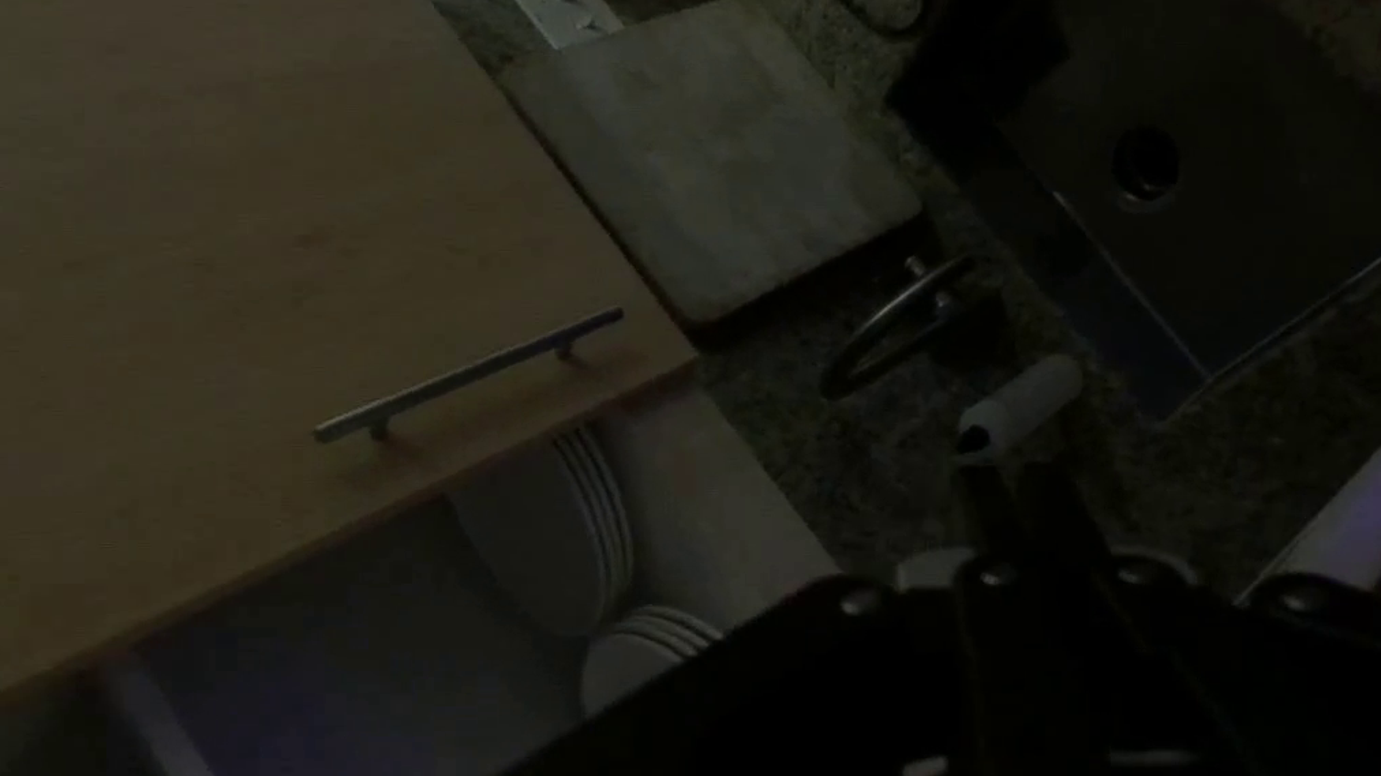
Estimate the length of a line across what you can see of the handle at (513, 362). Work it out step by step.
Actual size ≈ 19.8 cm
Edges: (325, 442), (624, 316)
Size in the image = √((624 - 325)² + (442 - 316)²) = 324 px
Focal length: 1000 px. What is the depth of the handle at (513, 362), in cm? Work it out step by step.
Distance from the camera = focal length · actual size / size in the image = 1000 · 19.8 / 324 = 61.1 cm
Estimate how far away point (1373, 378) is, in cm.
97.6
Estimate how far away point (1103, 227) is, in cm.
126.9
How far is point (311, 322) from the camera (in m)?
0.61
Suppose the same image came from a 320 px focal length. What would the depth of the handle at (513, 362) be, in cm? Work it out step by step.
Distance from the camera = focal length · actual size / size in the image = 320 · 19.8 / 324 = 19.6 cm
